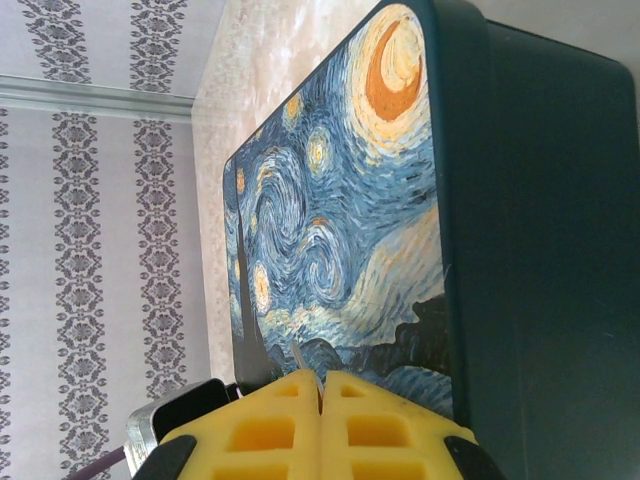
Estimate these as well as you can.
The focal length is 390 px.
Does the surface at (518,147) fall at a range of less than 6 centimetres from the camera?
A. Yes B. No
B

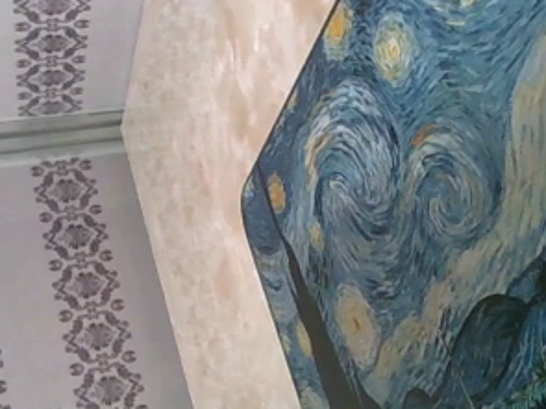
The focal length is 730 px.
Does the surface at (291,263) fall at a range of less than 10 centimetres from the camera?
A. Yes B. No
B

